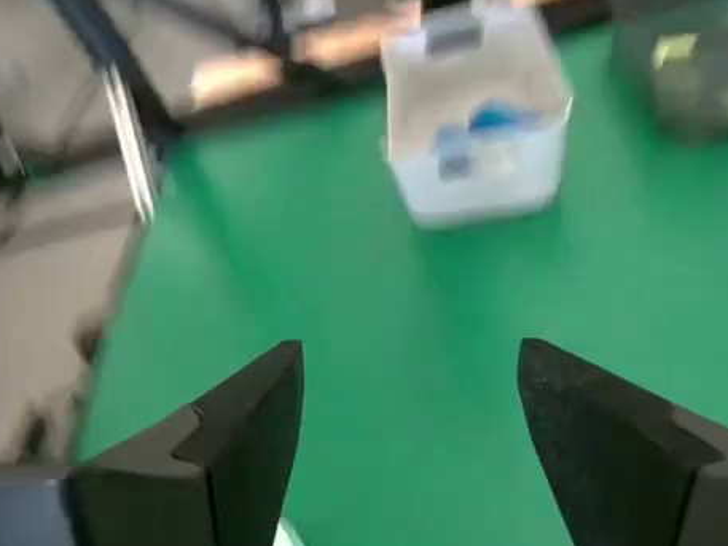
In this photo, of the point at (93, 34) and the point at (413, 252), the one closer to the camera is the point at (413, 252).
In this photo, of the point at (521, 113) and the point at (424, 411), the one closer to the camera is the point at (424, 411).
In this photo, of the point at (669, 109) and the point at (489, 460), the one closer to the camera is the point at (489, 460).
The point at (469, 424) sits 31.2 cm from the camera.
